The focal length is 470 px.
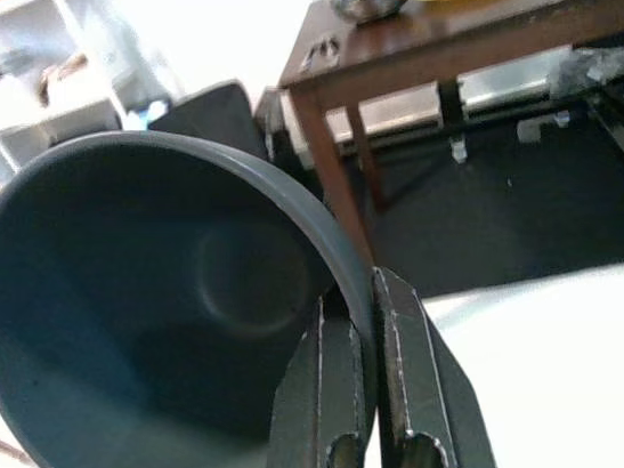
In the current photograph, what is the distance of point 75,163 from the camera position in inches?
3.66

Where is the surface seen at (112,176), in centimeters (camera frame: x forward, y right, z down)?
(10.4, -4.5, -1.3)

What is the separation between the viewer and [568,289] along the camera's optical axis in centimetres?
98.9

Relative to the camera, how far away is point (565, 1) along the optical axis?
592 mm

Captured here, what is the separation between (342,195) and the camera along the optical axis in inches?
32.61

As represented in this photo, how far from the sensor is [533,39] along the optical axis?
62.8 centimetres

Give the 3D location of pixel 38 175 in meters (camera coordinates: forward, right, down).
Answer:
(0.092, -0.054, -0.012)

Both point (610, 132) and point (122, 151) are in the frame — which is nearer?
point (122, 151)

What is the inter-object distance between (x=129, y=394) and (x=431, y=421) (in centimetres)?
10.1

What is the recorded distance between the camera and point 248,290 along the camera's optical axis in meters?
0.147

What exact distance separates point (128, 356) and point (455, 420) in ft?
0.349

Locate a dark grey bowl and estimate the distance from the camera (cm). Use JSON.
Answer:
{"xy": [150, 322], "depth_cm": 14.3}

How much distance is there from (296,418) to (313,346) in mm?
13

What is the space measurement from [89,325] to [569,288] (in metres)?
1.067

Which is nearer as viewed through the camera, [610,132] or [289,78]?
[289,78]

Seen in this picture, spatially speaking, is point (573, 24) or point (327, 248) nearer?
point (327, 248)

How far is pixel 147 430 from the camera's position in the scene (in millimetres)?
129

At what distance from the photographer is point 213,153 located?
0.083 metres
